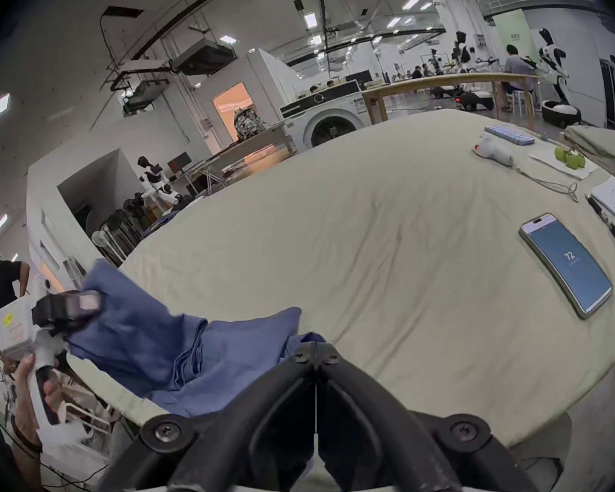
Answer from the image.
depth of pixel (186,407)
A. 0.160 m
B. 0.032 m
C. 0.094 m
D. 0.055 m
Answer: A.
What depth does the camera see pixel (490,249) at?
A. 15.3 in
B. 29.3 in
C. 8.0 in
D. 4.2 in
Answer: C.
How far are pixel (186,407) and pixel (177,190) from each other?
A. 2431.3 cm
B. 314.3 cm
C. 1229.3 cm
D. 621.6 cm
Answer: D.
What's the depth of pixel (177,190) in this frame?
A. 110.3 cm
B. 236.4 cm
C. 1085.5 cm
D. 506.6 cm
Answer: D.
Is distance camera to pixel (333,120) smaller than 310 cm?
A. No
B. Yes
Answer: B.
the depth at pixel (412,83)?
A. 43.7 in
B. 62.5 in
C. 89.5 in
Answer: A.
